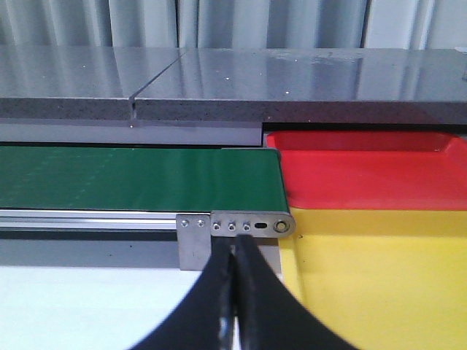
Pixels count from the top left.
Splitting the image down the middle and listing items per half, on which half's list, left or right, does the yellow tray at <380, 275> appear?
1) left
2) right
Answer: 2) right
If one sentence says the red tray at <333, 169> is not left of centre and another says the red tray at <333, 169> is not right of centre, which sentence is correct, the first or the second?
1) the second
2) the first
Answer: 2) the first
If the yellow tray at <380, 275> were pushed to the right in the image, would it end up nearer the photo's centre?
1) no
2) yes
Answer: 1) no
